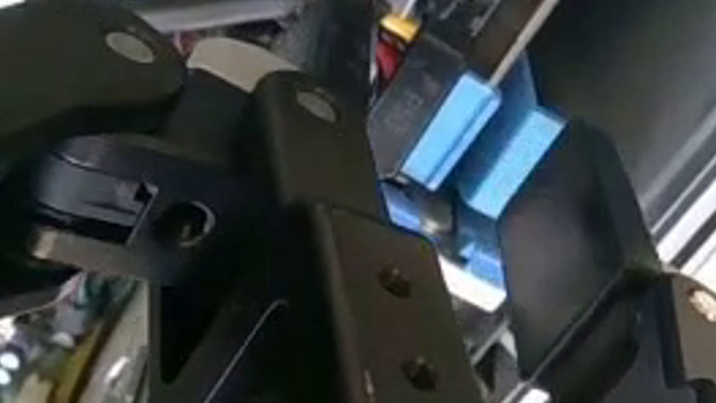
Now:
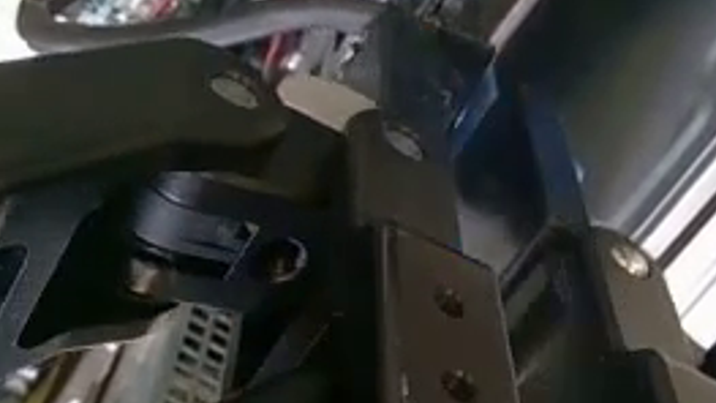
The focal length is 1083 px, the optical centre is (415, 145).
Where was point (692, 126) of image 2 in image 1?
out of view
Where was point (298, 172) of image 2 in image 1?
moved
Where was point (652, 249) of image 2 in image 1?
[684, 228]
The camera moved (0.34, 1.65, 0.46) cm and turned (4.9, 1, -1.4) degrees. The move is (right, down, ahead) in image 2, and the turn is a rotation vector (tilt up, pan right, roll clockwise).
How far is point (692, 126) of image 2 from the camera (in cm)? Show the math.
In image 1: out of view, so can't triangulate
Depth ~ 22.5 cm
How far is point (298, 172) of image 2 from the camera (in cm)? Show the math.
In image 1: it moved, so can't triangulate
Depth ~ 11.2 cm
